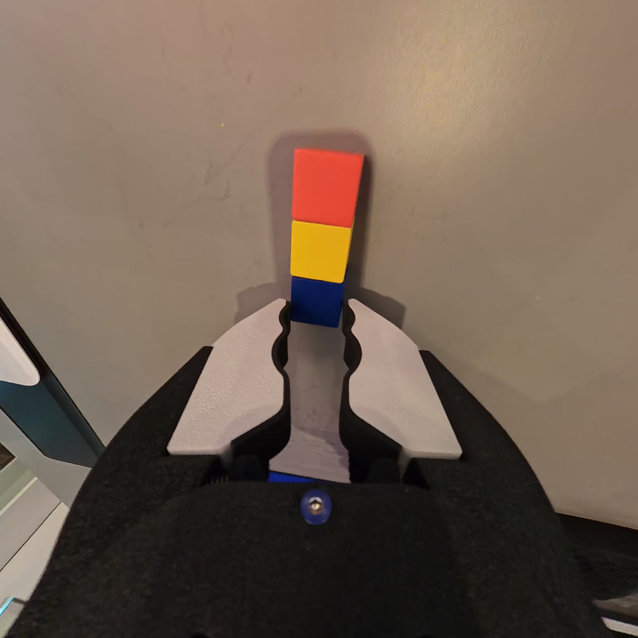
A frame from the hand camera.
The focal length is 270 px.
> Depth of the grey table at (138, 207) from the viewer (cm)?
14.7 centimeters
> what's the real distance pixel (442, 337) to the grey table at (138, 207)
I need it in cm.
18.7 centimeters
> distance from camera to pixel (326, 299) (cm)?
13.0 centimeters
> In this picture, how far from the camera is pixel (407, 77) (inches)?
4.0 inches
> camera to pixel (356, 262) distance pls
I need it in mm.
143 millimeters
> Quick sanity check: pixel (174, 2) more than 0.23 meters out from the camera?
no
